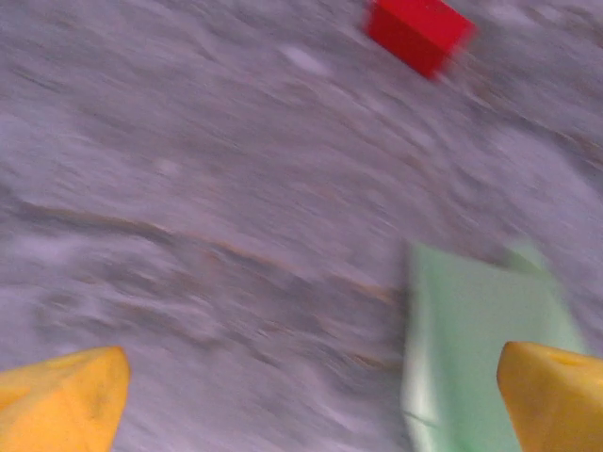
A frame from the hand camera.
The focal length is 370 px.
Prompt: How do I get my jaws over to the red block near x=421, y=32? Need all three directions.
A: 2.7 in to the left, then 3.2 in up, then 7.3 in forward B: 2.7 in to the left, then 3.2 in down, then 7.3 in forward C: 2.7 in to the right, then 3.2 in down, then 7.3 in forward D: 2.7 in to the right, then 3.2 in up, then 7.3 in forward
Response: D

